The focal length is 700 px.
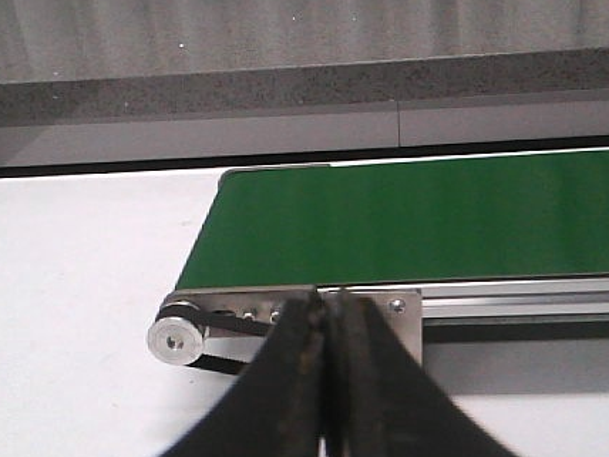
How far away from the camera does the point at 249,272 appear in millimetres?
376

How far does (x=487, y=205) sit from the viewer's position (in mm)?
415

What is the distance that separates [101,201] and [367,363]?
23.04 inches

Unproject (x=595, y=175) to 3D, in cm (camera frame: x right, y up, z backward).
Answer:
(18.3, 3.3, -43.7)

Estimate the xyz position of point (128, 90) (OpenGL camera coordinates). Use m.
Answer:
(-0.163, 0.129, -0.653)

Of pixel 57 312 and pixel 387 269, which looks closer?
pixel 387 269

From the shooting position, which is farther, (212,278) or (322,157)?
(322,157)

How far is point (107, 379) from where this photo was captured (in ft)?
1.37

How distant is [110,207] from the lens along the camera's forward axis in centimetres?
62.7

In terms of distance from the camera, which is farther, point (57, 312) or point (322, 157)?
point (322, 157)

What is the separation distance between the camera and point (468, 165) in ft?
1.54

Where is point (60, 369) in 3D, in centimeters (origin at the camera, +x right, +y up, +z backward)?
(-14.5, -8.3, -43.1)

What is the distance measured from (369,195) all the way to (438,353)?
10.6cm

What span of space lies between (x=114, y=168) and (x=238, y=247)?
343 mm

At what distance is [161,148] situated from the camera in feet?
2.26

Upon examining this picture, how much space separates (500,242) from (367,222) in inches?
3.08

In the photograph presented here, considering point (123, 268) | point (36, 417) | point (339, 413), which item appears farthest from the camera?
point (123, 268)

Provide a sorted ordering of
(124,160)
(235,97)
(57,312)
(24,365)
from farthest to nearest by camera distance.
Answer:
(124,160)
(235,97)
(57,312)
(24,365)

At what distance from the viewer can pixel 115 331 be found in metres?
0.46

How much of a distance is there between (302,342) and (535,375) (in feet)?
1.07

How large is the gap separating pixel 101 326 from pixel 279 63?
11.92 inches

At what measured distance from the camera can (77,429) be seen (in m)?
0.39

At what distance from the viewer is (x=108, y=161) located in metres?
0.70
